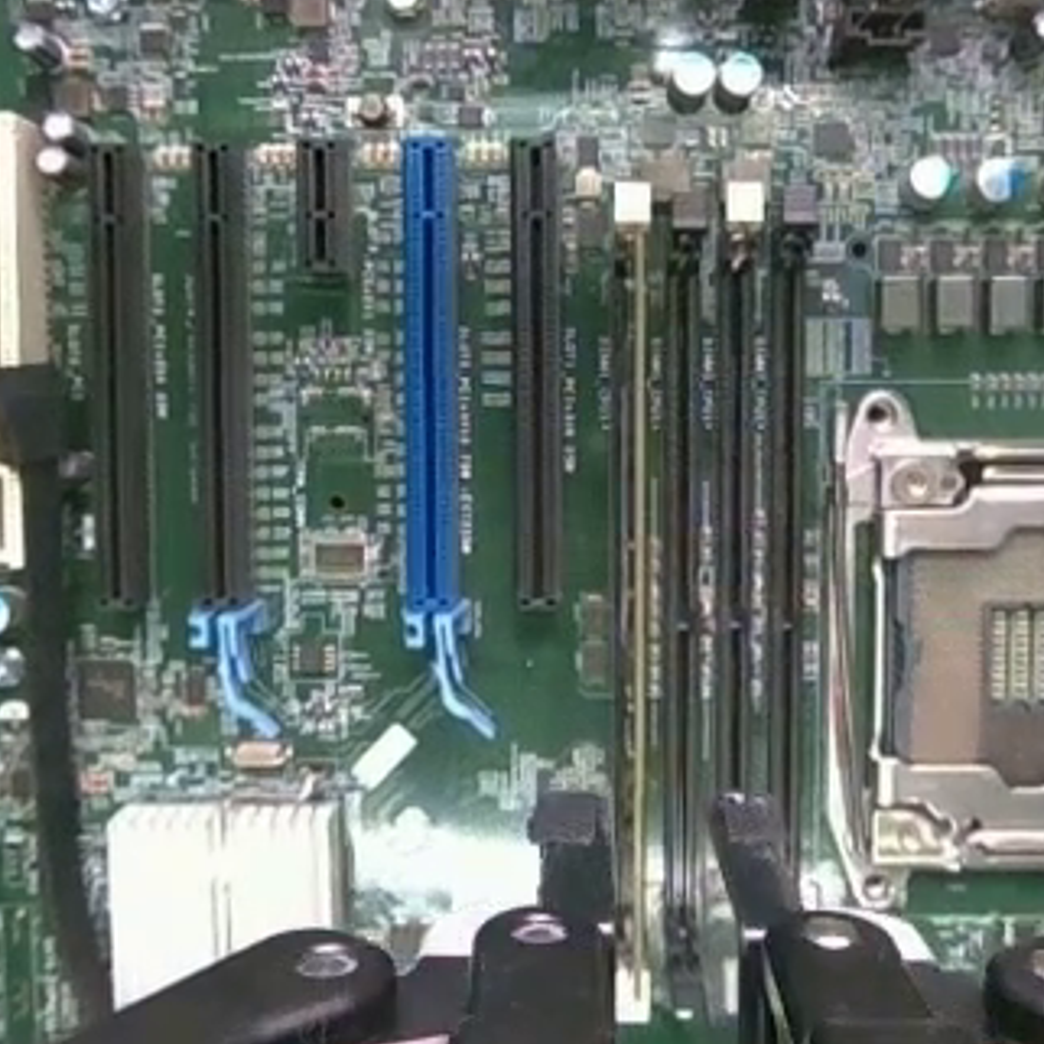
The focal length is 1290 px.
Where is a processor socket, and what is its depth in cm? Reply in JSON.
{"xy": [1029, 600], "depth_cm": 25.0}
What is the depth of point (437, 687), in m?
0.256
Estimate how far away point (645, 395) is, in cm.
25.0
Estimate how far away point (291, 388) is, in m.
0.254
